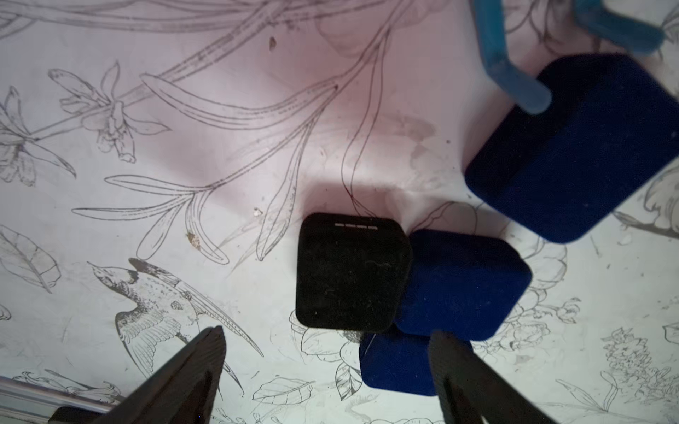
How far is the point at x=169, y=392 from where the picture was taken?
Roughly 2.5 inches.
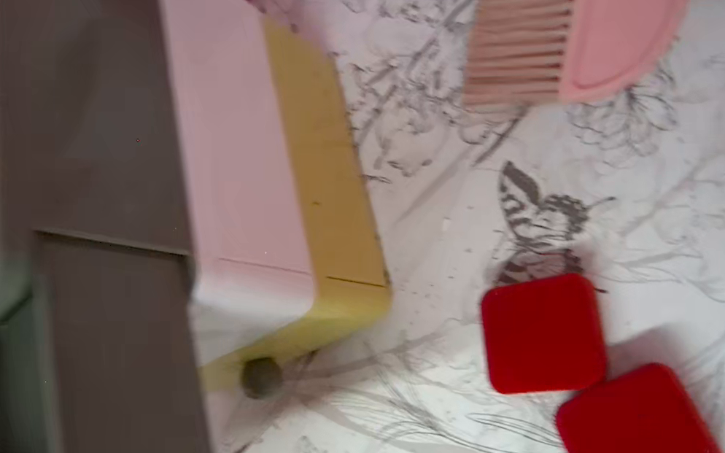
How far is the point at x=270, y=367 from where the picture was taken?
Roughly 13.1 inches.
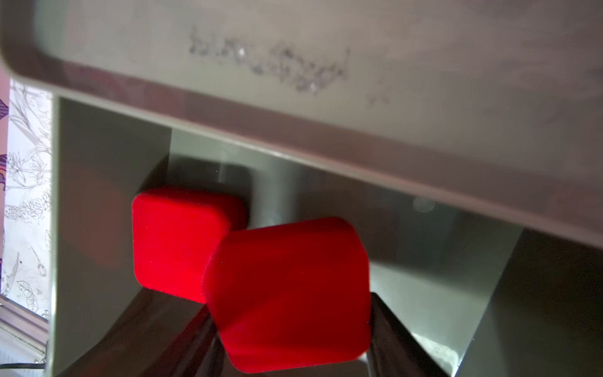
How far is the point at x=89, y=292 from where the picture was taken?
Roughly 4.1 inches.
